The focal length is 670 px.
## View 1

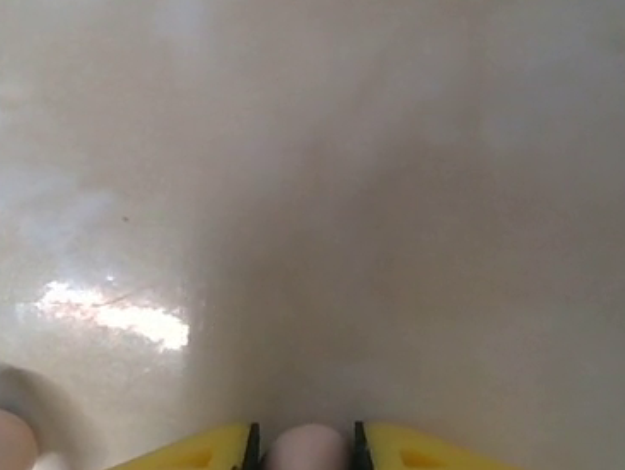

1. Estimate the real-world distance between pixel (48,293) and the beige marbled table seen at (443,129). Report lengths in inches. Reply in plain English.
Somewhere around 2.3 inches.
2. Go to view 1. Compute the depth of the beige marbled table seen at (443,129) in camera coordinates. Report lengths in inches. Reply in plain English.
Roughly 3.2 inches.
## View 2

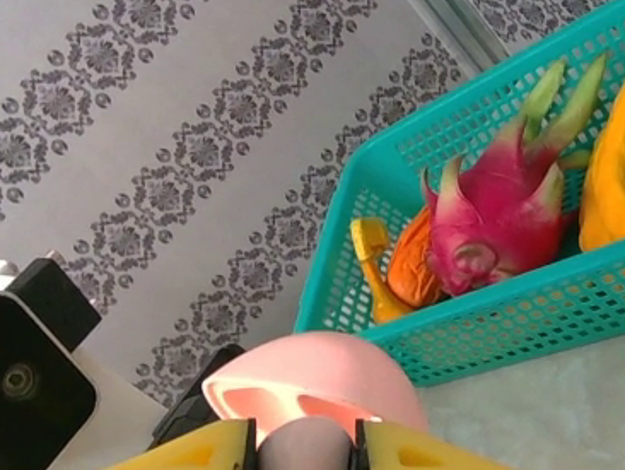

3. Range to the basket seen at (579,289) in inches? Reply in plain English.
Close to 15.6 inches.
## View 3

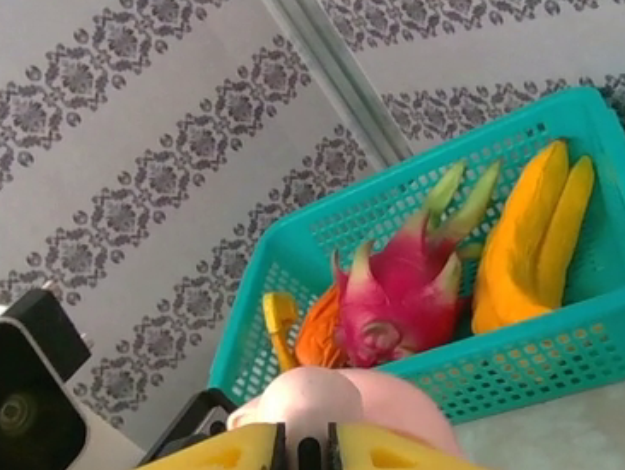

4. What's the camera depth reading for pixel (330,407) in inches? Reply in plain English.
I'd estimate 3.8 inches.
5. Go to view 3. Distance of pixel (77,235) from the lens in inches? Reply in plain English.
Estimated at 26.6 inches.
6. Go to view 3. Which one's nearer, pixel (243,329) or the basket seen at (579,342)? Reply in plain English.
The closer one is the basket seen at (579,342).
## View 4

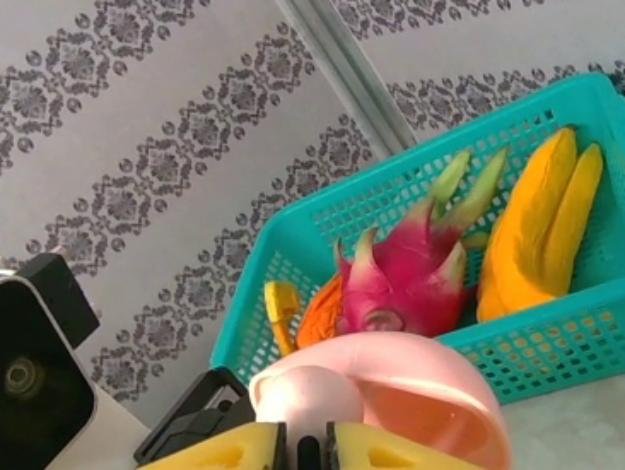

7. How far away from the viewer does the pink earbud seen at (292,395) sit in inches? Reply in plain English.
It's 3.8 inches away.
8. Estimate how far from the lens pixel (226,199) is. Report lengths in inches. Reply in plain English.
That's 29.5 inches.
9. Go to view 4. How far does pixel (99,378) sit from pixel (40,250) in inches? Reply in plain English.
5.9 inches
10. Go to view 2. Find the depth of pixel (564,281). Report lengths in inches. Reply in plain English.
I'd estimate 14.6 inches.
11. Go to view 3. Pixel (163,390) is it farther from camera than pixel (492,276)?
yes
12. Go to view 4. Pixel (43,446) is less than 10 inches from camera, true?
yes
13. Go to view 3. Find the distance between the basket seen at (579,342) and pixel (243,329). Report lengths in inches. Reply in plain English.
The distance is about 11.3 inches.
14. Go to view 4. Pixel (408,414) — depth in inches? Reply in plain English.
Close to 4.7 inches.
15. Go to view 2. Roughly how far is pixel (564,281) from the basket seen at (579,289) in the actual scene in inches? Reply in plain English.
Straight line: 1.2 inches.
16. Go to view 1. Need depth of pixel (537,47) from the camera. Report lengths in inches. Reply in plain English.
Pixel (537,47) sits about 3.0 inches away.
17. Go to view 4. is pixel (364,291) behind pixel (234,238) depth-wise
no
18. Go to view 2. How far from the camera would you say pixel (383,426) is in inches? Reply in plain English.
3.5 inches from the camera.
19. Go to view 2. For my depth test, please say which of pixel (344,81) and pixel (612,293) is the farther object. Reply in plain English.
Pixel (344,81) is deeper.
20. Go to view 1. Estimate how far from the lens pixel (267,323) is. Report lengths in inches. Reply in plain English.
About 3.6 inches from the camera.
